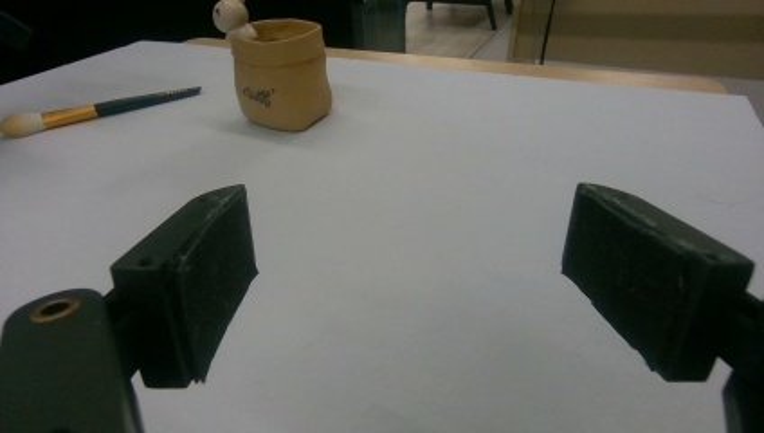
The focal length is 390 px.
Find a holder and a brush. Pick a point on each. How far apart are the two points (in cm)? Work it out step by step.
Holder: pixel (278, 74), depth ~ 31.3 cm
Brush: pixel (100, 109), depth ~ 39.5 cm
Difference in the image plane ~ 20.4 cm
Depth difference = 39.5 - 31.3 = 8.2 cm
Total distance = sqrt(difference in the image plane**2 + depth difference**2) = sqrt(20.4**2 + 8.2**2) = 22.0 cm
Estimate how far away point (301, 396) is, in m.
0.16
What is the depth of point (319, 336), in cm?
18.2
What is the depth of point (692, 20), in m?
1.17
